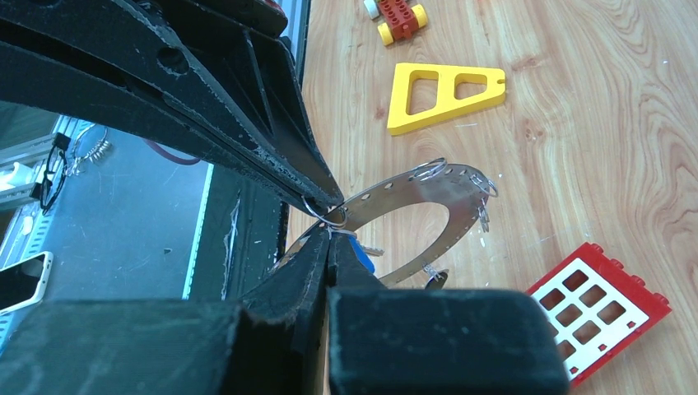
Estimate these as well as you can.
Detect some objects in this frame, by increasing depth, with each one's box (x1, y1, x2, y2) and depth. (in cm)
1. red white lattice block: [528, 244, 671, 387], 24.7 cm
2. yellow plastic block: [388, 63, 505, 136], 38.4 cm
3. white smartphone: [0, 252, 54, 316], 54.3 cm
4. black cable: [40, 145, 67, 215], 62.4 cm
5. bunch of metal rings: [67, 123, 112, 176], 64.0 cm

